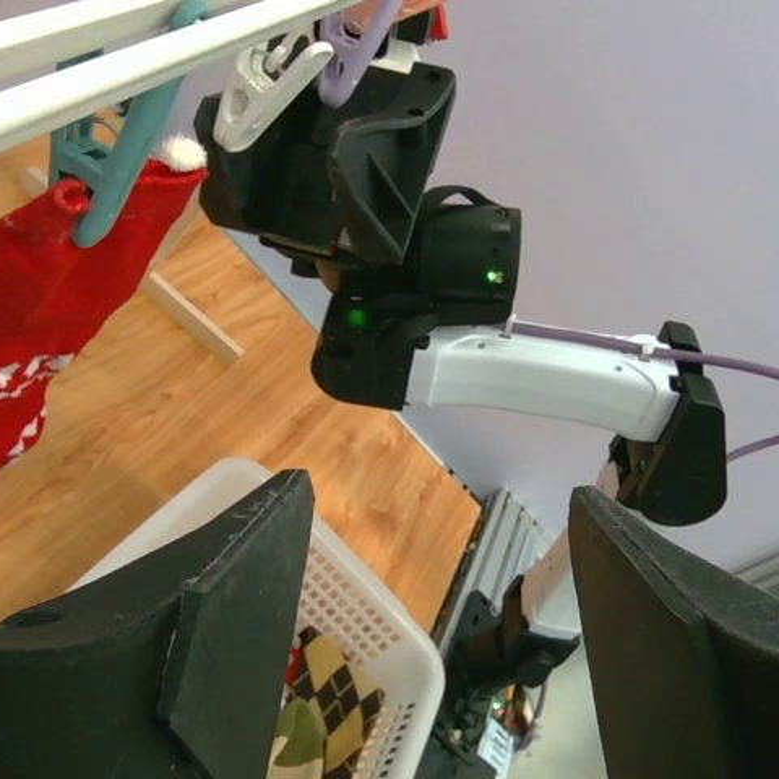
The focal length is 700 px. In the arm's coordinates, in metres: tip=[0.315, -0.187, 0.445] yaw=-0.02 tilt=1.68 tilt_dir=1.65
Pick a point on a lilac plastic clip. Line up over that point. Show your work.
Lilac plastic clip: pixel (354, 49)
Where the gripper would land: below the image
Offset right in the image: about -0.045 m
Offset up in the image: about 0.250 m
Image right, in the arm's axes = (cos(yaw), sin(yaw)) = (cos(-0.02), sin(-0.02)) = (1.000, -0.020)
Image up, in the arm's axes = (-sin(yaw), cos(yaw)) = (0.020, 1.000)
Move = offset right * image right + offset up * image up = -0.045 * (1.000, -0.020) + 0.250 * (0.020, 1.000) = (-0.040, 0.251) m
Target = tip + move = (0.315, -0.187) + (-0.040, 0.251) = (0.275, 0.064) m
Length of the move = sqrt((-0.040)^2 + 0.251^2) = 0.254 m
Lined up already (within 0.02 m)? 0.254 >= 0.02, so no
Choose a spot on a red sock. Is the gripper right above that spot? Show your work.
Red sock: pixel (5, 323)
Where the gripper would land: below the image
Offset right in the image: about -0.093 m
Offset up in the image: about 0.068 m
Image right, in the arm's axes = (cos(yaw), sin(yaw)) = (cos(-0.02), sin(-0.02)) = (1.000, -0.020)
Image up, in the arm's axes = (-sin(yaw), cos(yaw)) = (0.020, 1.000)
Move = offset right * image right + offset up * image up = -0.093 * (1.000, -0.020) + 0.068 * (0.020, 1.000) = (-0.092, 0.070) m
Target = tip + move = (0.315, -0.187) + (-0.092, 0.070) = (0.223, -0.117) m
Length of the move = sqrt((-0.092)^2 + 0.070^2) = 0.116 m
Lined up (within 0.02 m)? 0.116 >= 0.02, so no
